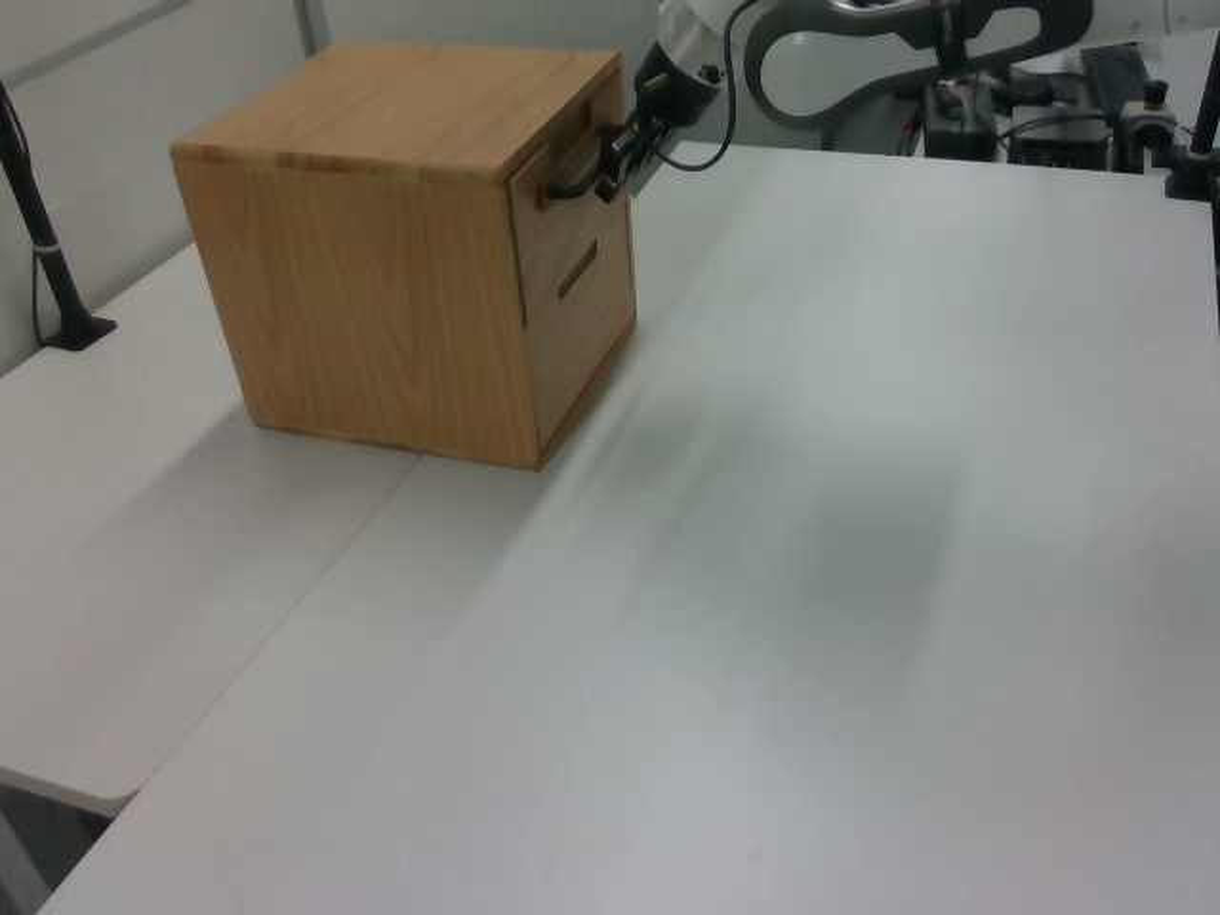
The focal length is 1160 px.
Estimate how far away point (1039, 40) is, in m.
0.862
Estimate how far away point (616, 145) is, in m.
1.093
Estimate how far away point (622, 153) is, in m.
1.092
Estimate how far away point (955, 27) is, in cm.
86.8
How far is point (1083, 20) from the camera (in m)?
0.853
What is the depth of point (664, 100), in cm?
107.0
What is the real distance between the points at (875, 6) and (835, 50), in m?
0.094
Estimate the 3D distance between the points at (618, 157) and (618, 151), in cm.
0.5
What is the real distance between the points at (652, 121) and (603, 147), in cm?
5.3
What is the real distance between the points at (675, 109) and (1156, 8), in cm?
40.6
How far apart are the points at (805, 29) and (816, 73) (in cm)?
3.4
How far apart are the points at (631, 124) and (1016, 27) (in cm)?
36.8
